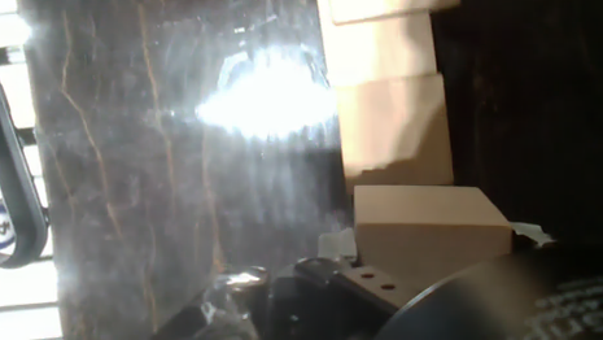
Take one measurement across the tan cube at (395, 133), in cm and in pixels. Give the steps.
Physical size ≈ 4.8 cm
Edge pixels: (342, 139), (447, 128)
Apparent size = √((447 − 342)² + (139 − 128)²) = 106 px
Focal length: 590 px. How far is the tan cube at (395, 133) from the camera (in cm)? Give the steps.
Distance from the camera = focal length × physical size ÷ apparent size = 590 × 4.8 ÷ 106 = 26.7 cm
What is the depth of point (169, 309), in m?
0.324
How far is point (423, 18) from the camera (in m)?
0.260
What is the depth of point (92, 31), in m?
0.315
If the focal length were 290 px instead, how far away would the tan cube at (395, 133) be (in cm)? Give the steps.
Distance from the camera = focal length × physical size ÷ apparent size = 290 × 4.8 ÷ 106 = 13.1 cm
